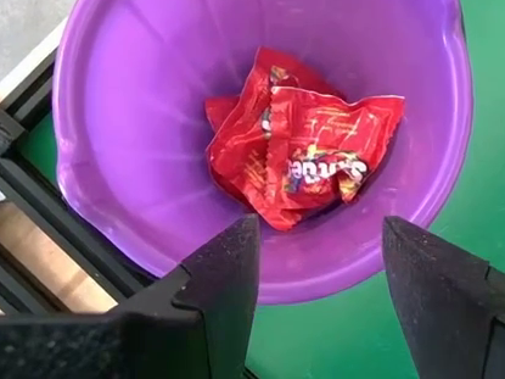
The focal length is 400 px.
find the forward offset of the red packet near <330, 137> from the fingertips along the approach axis
Answer in inches. Digits only. 4.3
How far apart sideways are the gripper tips and the red packet near <330, 137>, and in what direction (inches)? Digits only. Positive means left. -0.5
Is the robot's tool lined up with the purple cup near <347, 3>, allowing 1.3 inches of error? Answer yes or no. no
Would a 2 inches advance of the TCP along its approach vector fall short of the purple cup near <347, 3>? Answer yes or no. yes
